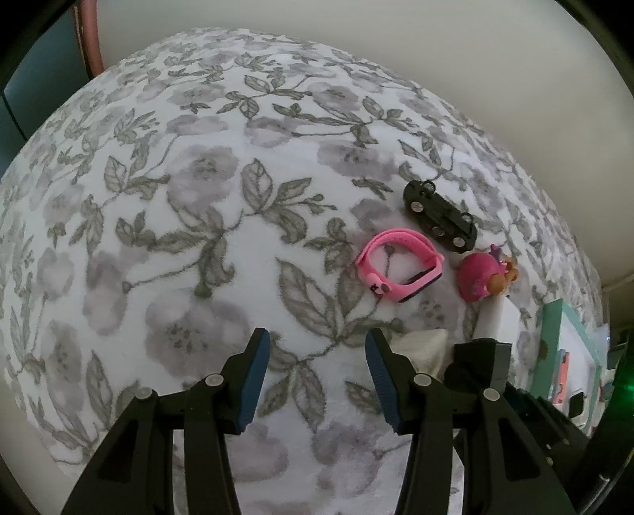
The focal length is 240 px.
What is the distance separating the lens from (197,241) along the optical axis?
6.08 inches

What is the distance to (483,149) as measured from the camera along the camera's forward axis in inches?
10.93

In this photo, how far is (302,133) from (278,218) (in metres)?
0.101

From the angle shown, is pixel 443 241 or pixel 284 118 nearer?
pixel 443 241

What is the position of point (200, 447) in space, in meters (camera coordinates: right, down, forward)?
(-0.029, 0.044, 0.044)

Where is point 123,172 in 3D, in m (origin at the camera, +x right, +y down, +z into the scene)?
(-0.180, -0.093, 0.159)

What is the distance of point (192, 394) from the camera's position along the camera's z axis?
0.062 metres

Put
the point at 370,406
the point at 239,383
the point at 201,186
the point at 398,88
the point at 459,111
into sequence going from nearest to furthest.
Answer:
the point at 239,383
the point at 370,406
the point at 201,186
the point at 398,88
the point at 459,111

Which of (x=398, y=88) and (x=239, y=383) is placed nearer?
(x=239, y=383)

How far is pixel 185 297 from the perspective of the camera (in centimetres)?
14.1

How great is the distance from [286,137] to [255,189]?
0.060m

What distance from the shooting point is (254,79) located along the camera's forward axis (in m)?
0.232

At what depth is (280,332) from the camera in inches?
5.77

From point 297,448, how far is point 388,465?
0.068 metres

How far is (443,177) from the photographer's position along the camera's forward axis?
8.77 inches

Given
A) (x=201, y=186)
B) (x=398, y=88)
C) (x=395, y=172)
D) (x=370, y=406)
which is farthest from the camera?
(x=398, y=88)

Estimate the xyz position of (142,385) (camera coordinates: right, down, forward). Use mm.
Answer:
(-113, 73, 116)

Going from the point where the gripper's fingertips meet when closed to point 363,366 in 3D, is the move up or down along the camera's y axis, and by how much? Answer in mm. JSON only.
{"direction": "down", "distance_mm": 27}

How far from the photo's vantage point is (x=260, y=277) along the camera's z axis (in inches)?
6.12

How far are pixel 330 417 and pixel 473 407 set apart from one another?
0.315ft

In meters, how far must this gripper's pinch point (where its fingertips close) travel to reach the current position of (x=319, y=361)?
0.026

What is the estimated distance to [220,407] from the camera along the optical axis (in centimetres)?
6.3

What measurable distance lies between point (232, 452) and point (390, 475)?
113 millimetres

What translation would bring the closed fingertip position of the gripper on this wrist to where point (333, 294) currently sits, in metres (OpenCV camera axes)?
(0.011, -0.020, 0.030)

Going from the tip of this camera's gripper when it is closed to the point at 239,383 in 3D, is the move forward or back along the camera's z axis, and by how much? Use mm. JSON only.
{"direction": "back", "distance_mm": 59}

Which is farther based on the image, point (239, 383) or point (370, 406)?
point (370, 406)

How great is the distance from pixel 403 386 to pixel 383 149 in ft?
0.722
